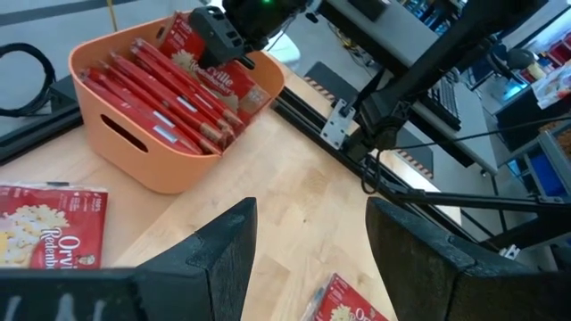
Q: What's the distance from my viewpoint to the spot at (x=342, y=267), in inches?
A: 18.1 in
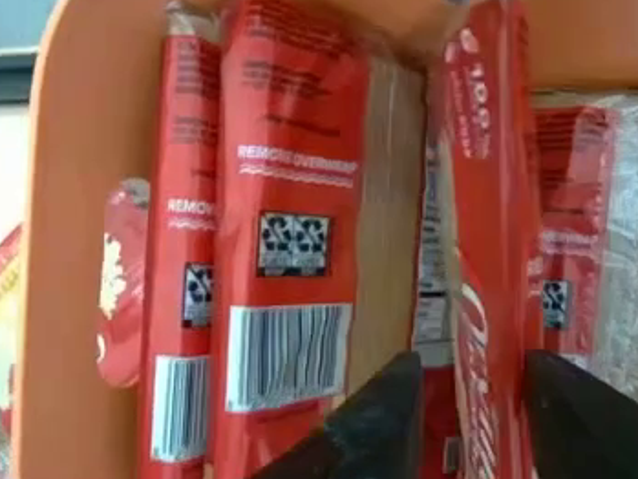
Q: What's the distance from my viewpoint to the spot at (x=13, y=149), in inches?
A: 13.0 in
